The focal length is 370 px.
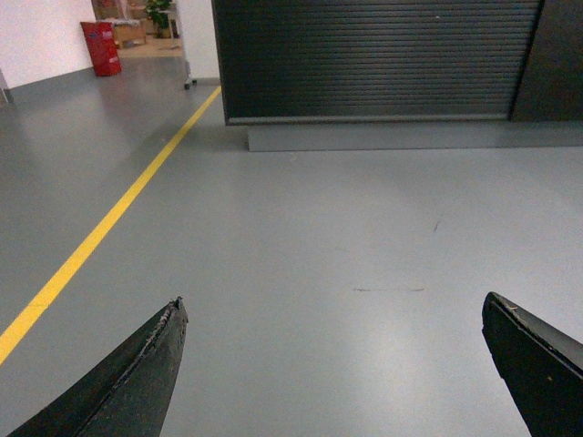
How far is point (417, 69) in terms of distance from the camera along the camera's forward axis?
5.236ft

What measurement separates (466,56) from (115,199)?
1.584m

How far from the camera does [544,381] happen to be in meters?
0.077

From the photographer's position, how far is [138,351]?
0.254 feet

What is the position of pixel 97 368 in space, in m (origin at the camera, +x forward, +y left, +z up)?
(0.073, 0.041, -0.029)

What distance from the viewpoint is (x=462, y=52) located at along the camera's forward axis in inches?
61.48

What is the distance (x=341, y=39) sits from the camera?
153.6 cm

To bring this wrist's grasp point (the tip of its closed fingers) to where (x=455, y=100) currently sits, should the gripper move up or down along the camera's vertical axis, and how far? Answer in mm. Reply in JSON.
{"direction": "up", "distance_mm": 593}

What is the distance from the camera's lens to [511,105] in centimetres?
167.2

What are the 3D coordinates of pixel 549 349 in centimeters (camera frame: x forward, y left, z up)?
(7.5, -5.2, -2.6)

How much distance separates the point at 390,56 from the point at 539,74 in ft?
2.208

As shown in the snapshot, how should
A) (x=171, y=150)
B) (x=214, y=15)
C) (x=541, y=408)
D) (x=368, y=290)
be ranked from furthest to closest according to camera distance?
(x=171, y=150)
(x=214, y=15)
(x=368, y=290)
(x=541, y=408)

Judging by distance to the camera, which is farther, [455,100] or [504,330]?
[455,100]

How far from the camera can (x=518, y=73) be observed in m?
1.605

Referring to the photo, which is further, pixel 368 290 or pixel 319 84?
pixel 319 84

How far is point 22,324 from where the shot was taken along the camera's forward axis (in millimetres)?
885

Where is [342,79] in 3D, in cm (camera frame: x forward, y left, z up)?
(161.4, -18.8, 64.6)

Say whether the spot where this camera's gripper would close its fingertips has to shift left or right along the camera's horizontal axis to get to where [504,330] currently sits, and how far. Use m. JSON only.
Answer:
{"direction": "right", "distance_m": 0.041}

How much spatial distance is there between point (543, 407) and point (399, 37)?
171.4 centimetres

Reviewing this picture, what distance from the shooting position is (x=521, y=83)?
1620 millimetres

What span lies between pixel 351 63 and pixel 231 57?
51.7 centimetres

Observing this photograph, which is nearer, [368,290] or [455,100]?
[368,290]

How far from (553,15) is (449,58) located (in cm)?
42.3

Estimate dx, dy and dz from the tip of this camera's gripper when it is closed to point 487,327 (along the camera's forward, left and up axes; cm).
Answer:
(-0.3, -4.2, -0.5)

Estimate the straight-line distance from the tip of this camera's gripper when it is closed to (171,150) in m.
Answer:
1.974

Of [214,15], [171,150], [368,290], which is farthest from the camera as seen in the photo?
[171,150]

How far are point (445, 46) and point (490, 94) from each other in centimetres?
30.9
